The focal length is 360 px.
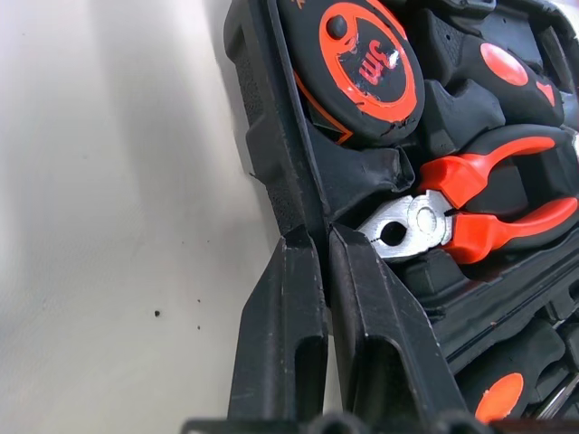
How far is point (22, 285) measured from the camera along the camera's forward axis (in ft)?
0.287

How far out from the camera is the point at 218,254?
112 millimetres

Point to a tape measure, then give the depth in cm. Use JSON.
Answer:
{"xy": [362, 63], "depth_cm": 10.8}

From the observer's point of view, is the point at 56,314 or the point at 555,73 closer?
the point at 56,314

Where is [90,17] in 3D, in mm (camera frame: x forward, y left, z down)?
(107, 60, -60)

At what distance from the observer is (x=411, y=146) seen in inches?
5.13

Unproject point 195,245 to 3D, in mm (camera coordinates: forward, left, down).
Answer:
(109, 29, 9)

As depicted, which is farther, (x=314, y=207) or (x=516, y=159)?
(x=516, y=159)

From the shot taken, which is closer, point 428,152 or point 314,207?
point 314,207

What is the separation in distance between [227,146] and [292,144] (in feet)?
0.103

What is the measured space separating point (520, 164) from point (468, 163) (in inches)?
1.97

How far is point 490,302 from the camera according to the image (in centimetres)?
12.6

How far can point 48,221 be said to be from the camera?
92 mm

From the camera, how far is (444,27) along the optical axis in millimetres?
141

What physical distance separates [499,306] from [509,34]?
143 mm

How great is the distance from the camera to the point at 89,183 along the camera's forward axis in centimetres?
9.8

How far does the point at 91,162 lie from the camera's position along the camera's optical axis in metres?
0.100
